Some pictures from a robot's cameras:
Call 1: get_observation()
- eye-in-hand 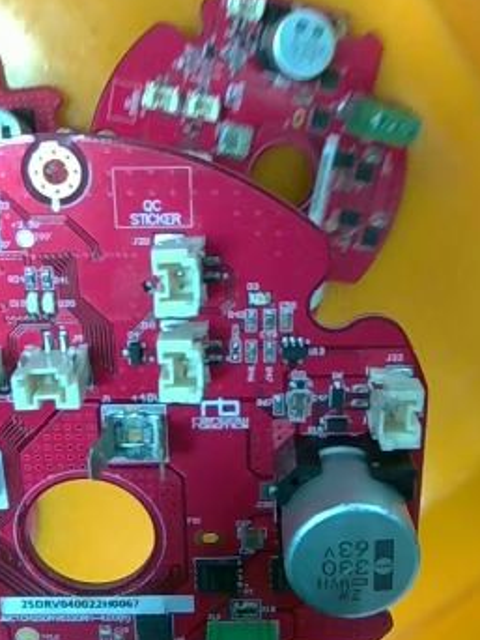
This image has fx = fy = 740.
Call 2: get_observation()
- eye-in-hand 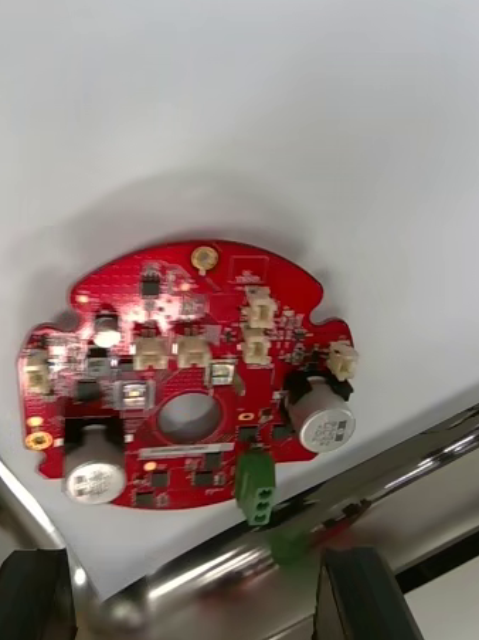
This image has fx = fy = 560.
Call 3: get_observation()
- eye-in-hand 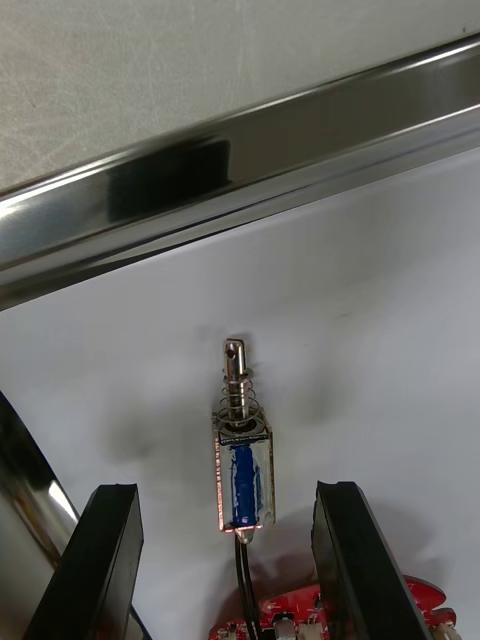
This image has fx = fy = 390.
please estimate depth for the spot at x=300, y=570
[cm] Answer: about 13.7 centimetres
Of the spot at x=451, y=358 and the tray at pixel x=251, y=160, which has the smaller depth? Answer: the tray at pixel x=251, y=160
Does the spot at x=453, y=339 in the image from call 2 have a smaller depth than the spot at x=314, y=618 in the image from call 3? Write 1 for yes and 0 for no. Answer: 0
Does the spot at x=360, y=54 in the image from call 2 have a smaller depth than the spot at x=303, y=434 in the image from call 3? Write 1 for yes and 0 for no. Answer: 0
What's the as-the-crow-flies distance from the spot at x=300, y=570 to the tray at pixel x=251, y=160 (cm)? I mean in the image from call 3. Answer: about 13.8 centimetres
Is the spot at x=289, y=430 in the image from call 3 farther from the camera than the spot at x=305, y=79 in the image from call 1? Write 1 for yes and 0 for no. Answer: 0
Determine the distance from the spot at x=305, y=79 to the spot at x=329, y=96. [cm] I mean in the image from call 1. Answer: about 0.9 centimetres
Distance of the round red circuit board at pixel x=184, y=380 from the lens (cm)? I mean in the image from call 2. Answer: about 15.2 centimetres
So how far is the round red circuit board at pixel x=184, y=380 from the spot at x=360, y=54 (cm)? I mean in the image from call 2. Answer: about 9.7 centimetres
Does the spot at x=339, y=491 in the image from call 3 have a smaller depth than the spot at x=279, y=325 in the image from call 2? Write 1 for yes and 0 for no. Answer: 1
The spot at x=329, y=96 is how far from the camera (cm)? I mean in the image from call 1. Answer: about 20.3 centimetres
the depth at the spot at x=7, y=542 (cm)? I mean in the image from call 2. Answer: about 15.4 centimetres
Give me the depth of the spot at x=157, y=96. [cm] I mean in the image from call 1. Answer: about 19.2 centimetres
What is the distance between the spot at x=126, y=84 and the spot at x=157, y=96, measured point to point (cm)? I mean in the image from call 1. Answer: about 0.9 centimetres
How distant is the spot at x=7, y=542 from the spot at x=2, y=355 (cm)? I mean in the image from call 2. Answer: about 5.4 centimetres
